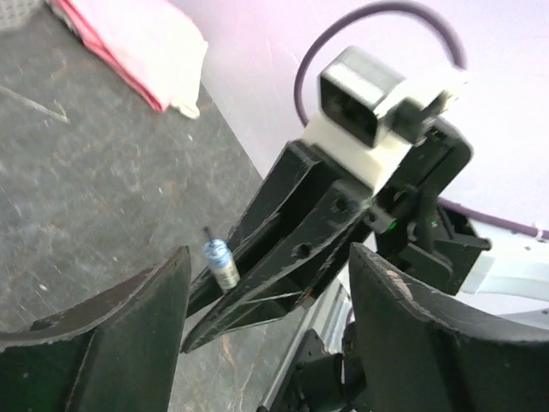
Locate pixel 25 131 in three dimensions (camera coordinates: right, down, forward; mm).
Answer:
(-228, -68, 336)

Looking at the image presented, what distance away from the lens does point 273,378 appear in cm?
45.0

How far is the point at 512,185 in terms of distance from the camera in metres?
0.615

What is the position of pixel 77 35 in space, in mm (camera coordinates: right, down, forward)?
(-247, -213, 461)

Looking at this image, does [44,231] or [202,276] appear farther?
[44,231]

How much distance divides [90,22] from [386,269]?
0.490 metres

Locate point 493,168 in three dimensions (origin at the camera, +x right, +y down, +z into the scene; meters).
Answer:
(0.367, -0.063, 0.617)

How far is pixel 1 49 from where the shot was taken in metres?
0.359

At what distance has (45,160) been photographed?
0.339 m

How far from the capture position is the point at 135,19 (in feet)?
1.723

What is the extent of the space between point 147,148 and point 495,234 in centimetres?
39.4

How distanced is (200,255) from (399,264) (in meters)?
0.244

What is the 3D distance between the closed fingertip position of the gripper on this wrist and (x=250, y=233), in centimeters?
6.4

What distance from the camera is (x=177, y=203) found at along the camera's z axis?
465mm

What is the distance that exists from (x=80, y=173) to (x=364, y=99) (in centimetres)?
29.9

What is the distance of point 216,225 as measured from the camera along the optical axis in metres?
0.510

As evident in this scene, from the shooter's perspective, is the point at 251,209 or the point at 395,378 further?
the point at 251,209

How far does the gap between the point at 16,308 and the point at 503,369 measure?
306mm

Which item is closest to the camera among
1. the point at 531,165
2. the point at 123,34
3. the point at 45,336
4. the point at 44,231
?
the point at 45,336

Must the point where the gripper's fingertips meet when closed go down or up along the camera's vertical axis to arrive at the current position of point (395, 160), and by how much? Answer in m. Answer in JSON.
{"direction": "up", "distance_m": 0.045}

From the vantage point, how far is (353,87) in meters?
0.185

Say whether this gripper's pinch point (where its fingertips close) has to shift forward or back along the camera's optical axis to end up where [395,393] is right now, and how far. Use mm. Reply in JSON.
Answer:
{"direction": "back", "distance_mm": 56}

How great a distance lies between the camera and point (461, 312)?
82mm

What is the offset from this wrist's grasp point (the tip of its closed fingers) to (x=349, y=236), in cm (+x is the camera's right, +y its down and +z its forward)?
(4.6, -0.1, 6.6)

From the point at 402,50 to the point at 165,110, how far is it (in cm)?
39.9

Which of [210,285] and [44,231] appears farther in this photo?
[44,231]

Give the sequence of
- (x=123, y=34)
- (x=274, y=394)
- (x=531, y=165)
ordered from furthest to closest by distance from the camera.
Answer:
(x=531, y=165), (x=123, y=34), (x=274, y=394)
